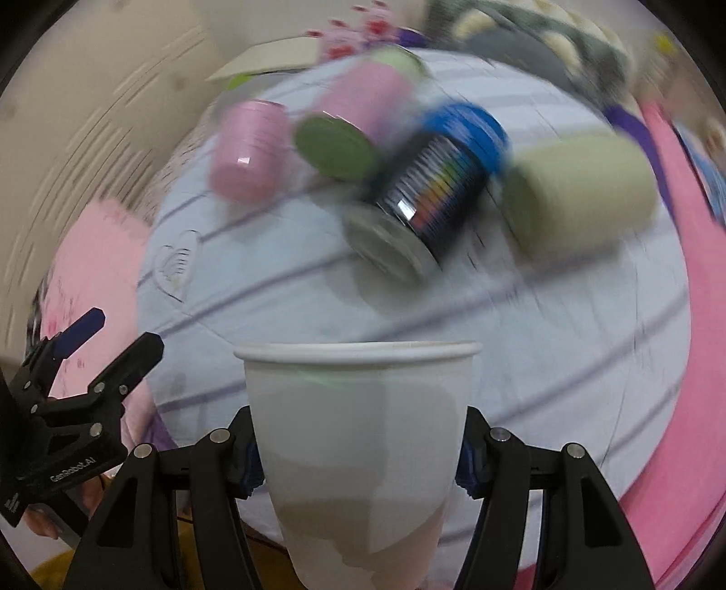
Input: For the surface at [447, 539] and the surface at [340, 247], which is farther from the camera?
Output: The surface at [340, 247]
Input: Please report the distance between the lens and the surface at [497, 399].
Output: 0.136 m
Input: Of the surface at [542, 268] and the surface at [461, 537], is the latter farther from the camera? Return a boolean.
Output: False
